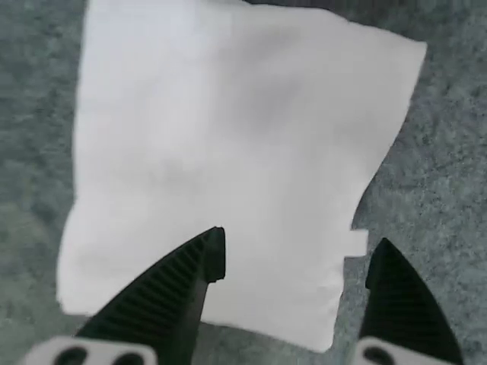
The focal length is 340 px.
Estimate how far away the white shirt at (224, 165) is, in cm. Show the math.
Real size ~ 15.3 cm
Edges: (73, 143), (365, 187)
Size in pixels = sqrt((365 - 73)**2 + (187 - 143)**2) = 295 px
Depth = focal length * real size / size in pixels = 340 * 15.3 / 295 = 17.6 cm
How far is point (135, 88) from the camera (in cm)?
16.7
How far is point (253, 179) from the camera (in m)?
0.18
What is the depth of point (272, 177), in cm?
18.2
